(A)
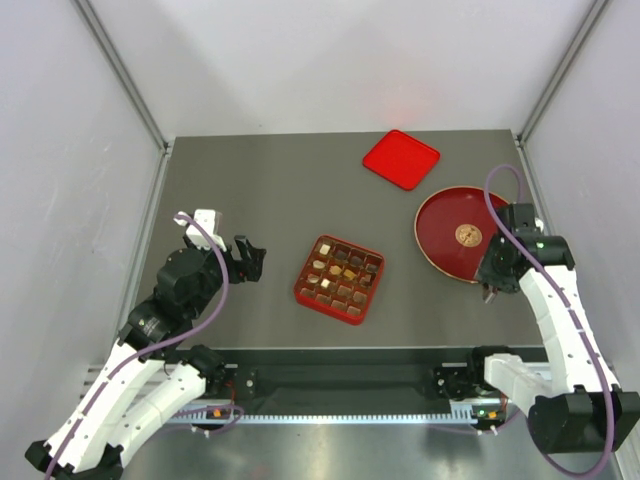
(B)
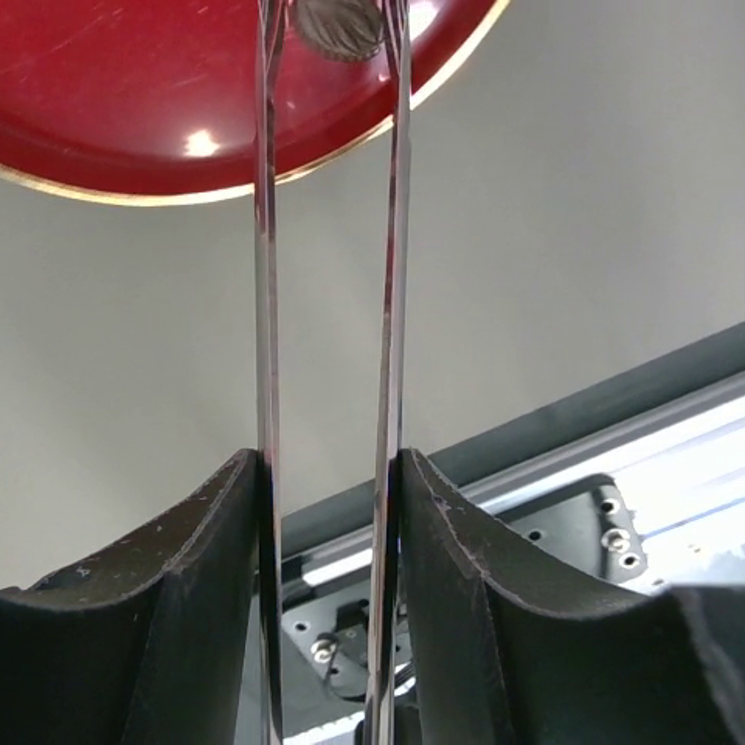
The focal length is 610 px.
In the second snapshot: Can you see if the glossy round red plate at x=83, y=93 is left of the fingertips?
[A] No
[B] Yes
[B] Yes
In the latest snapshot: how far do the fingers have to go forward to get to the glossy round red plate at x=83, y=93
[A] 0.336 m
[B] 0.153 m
[B] 0.153 m
